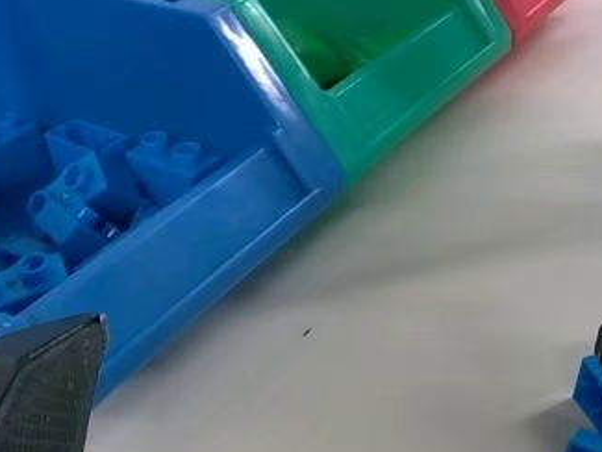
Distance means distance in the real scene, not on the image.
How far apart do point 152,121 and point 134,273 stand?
0.315 feet

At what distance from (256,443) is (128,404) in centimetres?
4.2

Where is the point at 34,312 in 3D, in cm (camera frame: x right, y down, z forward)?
(-6.3, 2.0, 17.0)

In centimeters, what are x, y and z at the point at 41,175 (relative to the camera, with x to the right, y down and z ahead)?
(-10.6, -2.0, 30.1)

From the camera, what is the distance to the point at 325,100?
238mm

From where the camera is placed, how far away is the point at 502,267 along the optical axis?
23.6cm

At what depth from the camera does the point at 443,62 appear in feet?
0.931

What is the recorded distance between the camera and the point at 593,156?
0.931 feet

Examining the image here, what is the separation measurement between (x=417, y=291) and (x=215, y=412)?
7.5 cm

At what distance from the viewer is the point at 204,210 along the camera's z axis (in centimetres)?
20.3

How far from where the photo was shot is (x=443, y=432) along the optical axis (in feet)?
0.608

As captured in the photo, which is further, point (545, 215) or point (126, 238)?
point (545, 215)

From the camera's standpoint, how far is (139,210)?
0.260 metres

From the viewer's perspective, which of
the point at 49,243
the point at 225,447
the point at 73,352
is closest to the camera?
the point at 73,352

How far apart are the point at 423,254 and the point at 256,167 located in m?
0.066

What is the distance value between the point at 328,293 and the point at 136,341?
0.241ft

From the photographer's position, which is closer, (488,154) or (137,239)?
(137,239)

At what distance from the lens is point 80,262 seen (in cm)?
24.6

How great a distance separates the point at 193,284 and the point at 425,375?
0.069 metres

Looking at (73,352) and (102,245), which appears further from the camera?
(102,245)

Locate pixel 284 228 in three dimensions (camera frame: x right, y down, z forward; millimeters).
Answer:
(-5, 1, 217)

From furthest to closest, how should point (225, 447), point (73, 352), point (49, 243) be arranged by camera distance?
point (49, 243) > point (225, 447) > point (73, 352)

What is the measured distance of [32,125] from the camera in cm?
29.9
